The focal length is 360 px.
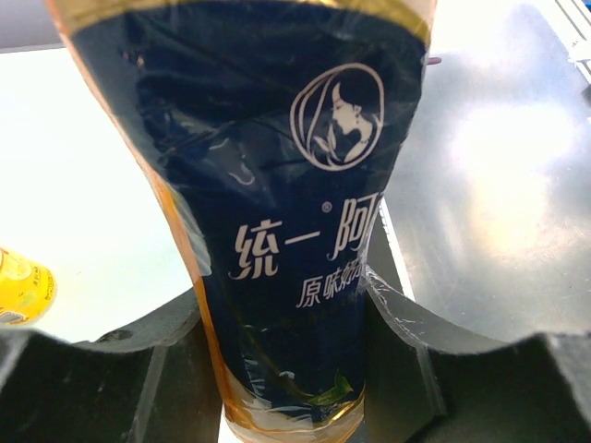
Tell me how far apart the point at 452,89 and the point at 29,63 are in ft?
2.125

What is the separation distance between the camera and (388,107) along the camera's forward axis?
6.3 cm

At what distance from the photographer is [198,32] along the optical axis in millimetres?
48

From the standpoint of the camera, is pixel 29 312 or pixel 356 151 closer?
pixel 356 151

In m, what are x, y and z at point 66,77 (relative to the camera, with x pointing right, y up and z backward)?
(-0.349, 0.220, -0.536)

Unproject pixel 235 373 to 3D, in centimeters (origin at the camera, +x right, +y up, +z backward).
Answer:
(-1.7, -4.0, -9.6)

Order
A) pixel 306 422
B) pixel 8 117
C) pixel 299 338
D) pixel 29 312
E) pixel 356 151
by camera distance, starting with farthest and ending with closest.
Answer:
pixel 8 117
pixel 29 312
pixel 306 422
pixel 299 338
pixel 356 151

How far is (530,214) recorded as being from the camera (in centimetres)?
45.6

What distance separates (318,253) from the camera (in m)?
0.071

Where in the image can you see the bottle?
[286,213]

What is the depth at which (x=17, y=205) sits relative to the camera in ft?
1.458

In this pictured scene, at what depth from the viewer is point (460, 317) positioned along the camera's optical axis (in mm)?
400

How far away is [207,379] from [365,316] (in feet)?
0.149

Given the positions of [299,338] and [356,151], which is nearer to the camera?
[356,151]

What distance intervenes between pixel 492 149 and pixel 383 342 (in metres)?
0.501

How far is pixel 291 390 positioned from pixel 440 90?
0.556 meters

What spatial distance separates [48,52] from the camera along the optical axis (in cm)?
55.7

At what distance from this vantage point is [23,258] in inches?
13.92
